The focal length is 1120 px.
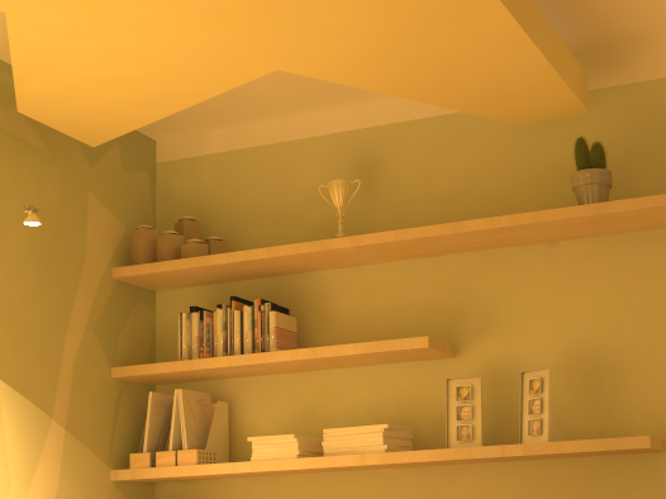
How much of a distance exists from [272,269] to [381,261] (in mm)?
436

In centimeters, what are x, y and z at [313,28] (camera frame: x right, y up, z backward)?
(-5, 64, -334)

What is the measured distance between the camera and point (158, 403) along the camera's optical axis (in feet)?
14.7

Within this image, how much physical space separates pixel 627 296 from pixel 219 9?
1.76 meters

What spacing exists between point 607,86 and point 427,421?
1.42m

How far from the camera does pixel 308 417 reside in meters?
4.41

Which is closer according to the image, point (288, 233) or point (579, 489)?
point (579, 489)

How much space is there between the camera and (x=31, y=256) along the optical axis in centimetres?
416

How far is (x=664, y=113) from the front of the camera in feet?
13.3

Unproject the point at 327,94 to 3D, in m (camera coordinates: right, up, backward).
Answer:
(-0.02, 0.61, -4.49)

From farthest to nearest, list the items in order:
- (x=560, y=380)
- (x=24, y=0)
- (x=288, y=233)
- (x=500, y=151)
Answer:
(x=288, y=233) > (x=500, y=151) > (x=560, y=380) > (x=24, y=0)

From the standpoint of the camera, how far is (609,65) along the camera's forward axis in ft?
13.7

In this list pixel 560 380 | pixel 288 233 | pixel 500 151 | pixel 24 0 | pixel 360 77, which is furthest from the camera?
pixel 288 233

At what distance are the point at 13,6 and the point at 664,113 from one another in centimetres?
224

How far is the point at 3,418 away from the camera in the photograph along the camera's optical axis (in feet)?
12.8

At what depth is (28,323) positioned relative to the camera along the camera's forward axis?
4.10 metres

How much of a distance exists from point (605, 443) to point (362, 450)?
0.90 metres

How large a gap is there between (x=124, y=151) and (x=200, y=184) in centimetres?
33

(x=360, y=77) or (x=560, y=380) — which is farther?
(x=560, y=380)

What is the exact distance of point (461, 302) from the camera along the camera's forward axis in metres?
4.24

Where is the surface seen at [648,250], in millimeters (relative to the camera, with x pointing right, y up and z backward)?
(1135, 1, -3966)

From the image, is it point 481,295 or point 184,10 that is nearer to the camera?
point 184,10

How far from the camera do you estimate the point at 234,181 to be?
15.7 feet
